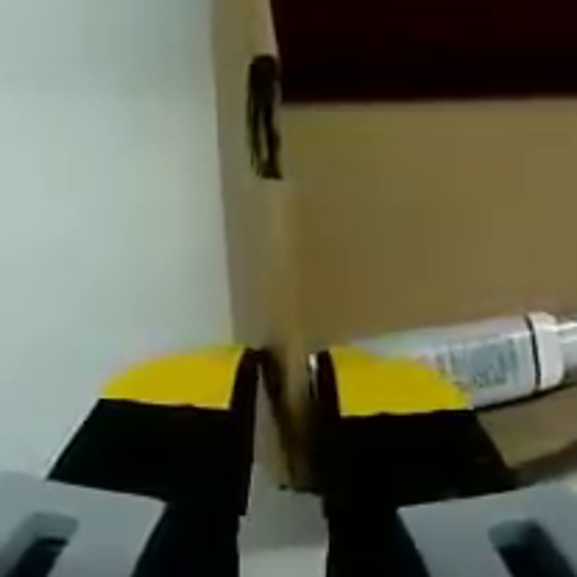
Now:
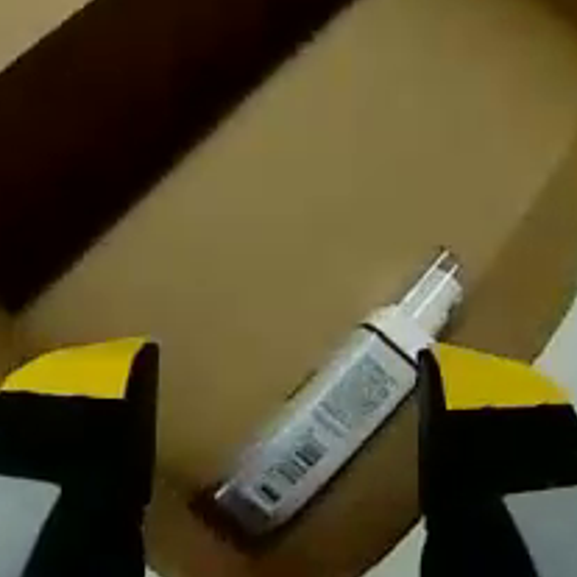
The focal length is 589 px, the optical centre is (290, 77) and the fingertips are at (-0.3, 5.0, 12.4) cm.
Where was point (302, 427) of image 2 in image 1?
[419, 358]
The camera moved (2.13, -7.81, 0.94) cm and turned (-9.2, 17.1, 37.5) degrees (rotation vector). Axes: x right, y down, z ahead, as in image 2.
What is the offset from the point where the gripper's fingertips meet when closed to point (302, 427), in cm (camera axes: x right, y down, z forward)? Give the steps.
In image 1: (419, 358)
Lens distortion: too large to triangulate
Depth: about 16.3 cm
Right of the camera: about 0.4 cm
Down from the camera: about 11.1 cm
From the fingertips = (right, down, depth) - fingertips = (0.4, 11.1, 16.3) - (-0.3, 5.0, 12.4) = (0.7, 6.1, 3.9) cm
If I closed now, would that point be between the fingertips? no
